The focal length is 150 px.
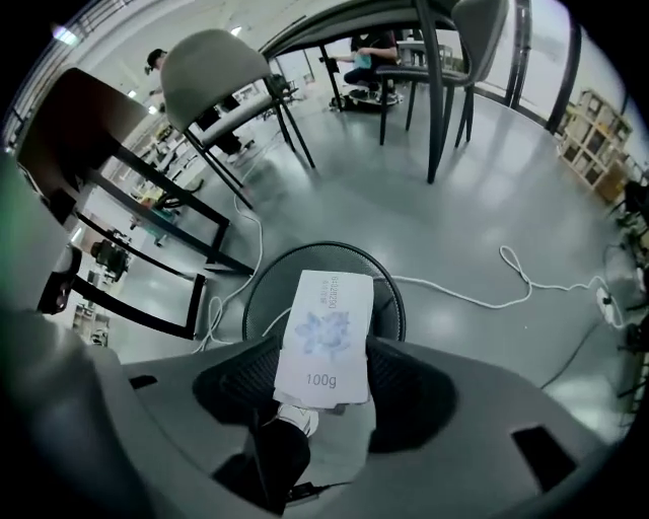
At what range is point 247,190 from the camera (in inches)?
35.49

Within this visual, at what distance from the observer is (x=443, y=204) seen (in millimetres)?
484

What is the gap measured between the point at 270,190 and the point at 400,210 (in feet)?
2.28

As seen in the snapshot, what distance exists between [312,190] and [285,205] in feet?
0.49

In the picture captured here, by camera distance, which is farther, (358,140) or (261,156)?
(261,156)

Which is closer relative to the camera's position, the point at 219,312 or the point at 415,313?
the point at 415,313

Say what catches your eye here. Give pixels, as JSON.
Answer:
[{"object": "round black trash bin", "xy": [390, 296]}]

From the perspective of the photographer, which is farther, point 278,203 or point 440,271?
point 278,203

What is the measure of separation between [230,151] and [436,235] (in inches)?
77.86

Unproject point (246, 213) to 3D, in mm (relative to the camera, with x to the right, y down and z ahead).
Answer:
(-432, -275, 785)

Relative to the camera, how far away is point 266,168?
37.77 inches

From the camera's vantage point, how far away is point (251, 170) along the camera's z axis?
1.02 metres

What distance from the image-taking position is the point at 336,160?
0.76 metres

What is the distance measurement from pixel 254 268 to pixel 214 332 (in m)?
0.33

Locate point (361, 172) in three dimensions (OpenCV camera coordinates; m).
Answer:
(0.175, -0.427, 0.663)

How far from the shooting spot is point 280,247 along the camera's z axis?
60.3 cm

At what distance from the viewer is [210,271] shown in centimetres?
67.4

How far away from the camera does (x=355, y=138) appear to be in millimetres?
828
